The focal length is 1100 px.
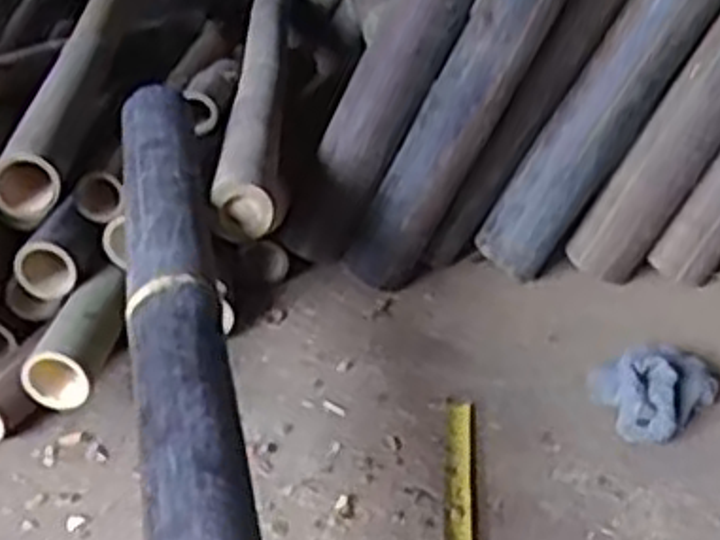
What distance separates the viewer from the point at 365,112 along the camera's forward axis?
107.5 centimetres

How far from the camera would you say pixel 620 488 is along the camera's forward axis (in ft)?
2.929

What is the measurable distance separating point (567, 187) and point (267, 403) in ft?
1.269

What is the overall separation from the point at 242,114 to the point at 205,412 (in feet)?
1.487

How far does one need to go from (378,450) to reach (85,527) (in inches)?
9.46

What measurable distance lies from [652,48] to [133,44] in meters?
0.894

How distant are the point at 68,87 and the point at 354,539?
50.5 centimetres

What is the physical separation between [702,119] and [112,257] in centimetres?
57.3

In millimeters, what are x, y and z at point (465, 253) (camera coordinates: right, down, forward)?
(115, -18, 1187)

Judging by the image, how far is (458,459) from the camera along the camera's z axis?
3.008ft

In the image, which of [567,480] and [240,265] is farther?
[240,265]

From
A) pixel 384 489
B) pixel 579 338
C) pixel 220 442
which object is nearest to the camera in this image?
pixel 220 442

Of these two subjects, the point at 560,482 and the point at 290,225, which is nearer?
the point at 560,482

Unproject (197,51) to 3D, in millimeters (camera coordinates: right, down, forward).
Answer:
(-197, -265, 1319)

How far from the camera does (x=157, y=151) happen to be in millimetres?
943

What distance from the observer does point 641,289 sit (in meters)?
1.140

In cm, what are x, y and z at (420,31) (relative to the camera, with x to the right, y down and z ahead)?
(5.7, -22.6, 102.0)

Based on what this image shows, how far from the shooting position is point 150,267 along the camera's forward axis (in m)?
0.815

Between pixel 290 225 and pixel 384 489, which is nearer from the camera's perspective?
pixel 384 489

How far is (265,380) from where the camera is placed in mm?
1000

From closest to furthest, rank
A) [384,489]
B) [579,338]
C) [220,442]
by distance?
[220,442]
[384,489]
[579,338]

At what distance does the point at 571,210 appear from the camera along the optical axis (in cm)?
113.1

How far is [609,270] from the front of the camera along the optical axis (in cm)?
114.2
